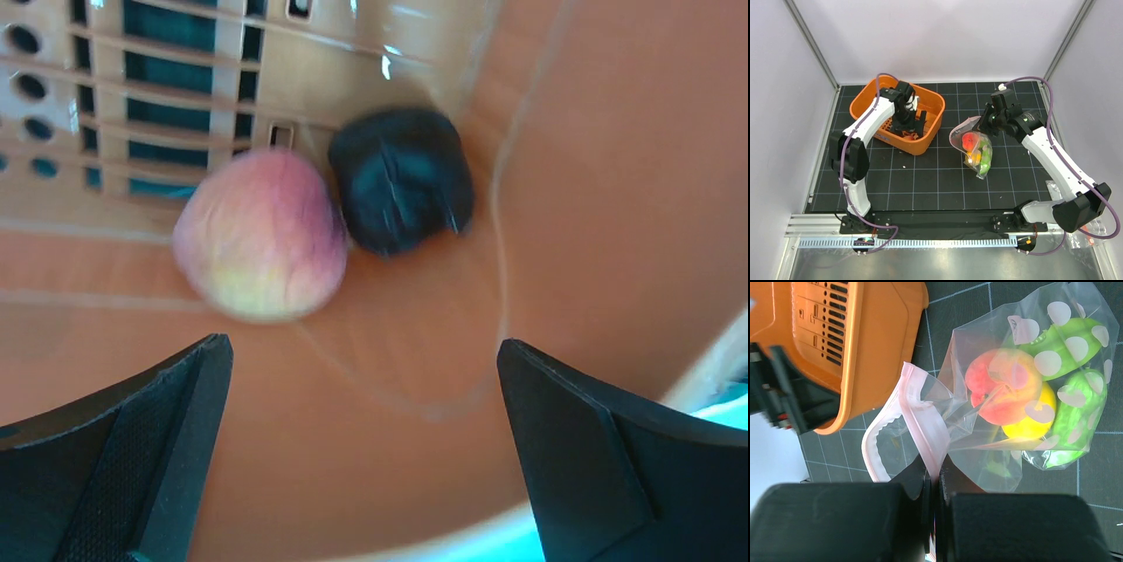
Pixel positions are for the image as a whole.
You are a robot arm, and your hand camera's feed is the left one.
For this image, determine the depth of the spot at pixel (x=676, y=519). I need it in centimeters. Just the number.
6.6

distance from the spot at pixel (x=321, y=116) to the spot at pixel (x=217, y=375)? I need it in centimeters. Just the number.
13.5

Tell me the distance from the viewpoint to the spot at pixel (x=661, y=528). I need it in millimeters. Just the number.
69

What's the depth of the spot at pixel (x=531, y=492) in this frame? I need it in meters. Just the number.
0.120

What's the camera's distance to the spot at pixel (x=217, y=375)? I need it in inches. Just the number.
5.3

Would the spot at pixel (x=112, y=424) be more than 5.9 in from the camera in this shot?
no

